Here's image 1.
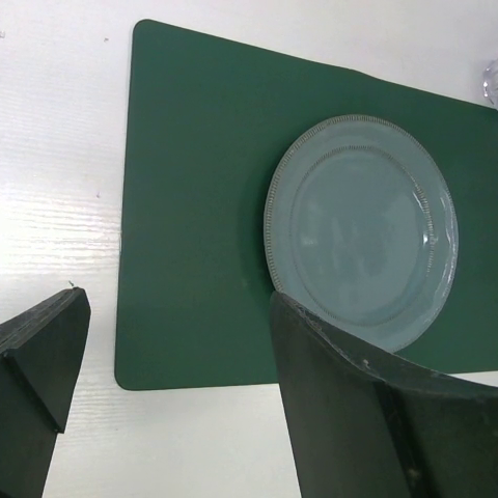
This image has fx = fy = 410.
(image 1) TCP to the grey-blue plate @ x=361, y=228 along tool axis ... 178 mm
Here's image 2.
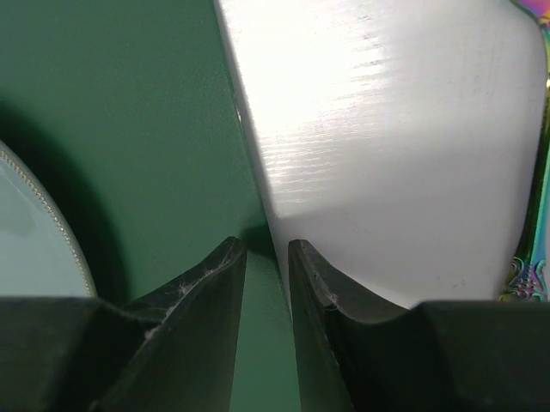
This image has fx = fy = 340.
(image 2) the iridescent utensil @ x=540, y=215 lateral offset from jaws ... 93 mm right
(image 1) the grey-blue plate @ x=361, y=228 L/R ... Right
